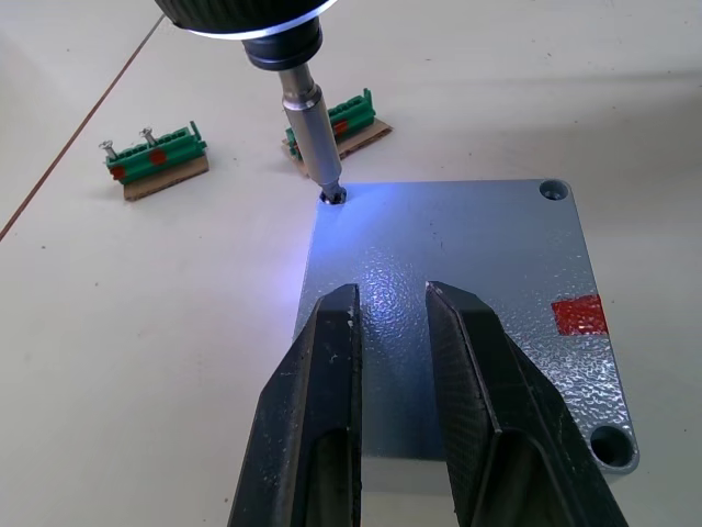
- Work out how far the spot at (464, 324) is from the camera's viewpoint. I need it in inches. No need to be exact.
- 3 inches from the camera.
- How far off is the spot at (105, 213) from whoever took this picture (inches)? No need to be exact.
- It's about 9 inches away.
- Looking at this photo, what's the depth of the spot at (370, 291) (inches)? No need to be exact.
- Looks like 4 inches.
- Would the spot at (317, 105) be farther from the viewpoint than the spot at (60, 208)? Return a boolean.
- False
- how far is it the spot at (464, 324) to the spot at (105, 213)
I need it in inches. No need to be exact.
- roughly 8 inches
- hey which is further back, the spot at (283, 137) or the spot at (378, 316)
- The spot at (283, 137) is further away.
